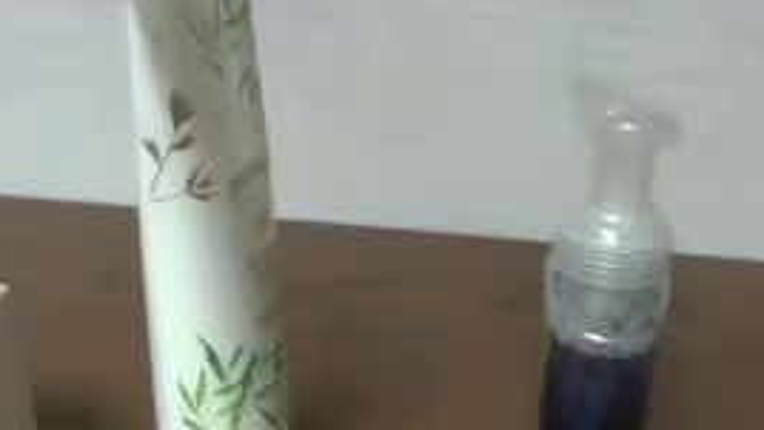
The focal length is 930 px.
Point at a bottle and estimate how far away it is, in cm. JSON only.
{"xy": [608, 252], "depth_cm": 31.4}
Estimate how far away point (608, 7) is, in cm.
53.6
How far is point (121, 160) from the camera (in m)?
0.622
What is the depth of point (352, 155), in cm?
60.2
